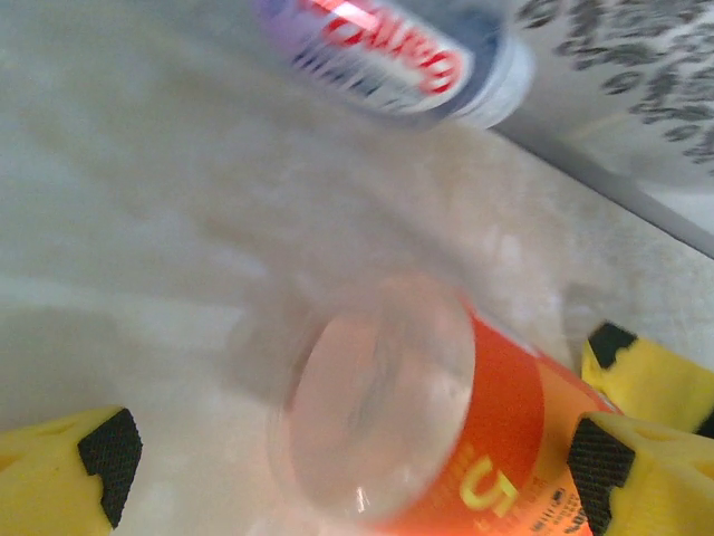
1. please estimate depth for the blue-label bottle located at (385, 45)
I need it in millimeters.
108 mm.
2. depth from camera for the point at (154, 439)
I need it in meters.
0.104 m.
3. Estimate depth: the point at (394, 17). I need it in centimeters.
10.5 cm.
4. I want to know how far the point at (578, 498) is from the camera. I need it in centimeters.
9.8 cm.
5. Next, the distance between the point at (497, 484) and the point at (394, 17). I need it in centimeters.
11.0 cm.
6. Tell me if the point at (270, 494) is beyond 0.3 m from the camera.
No.
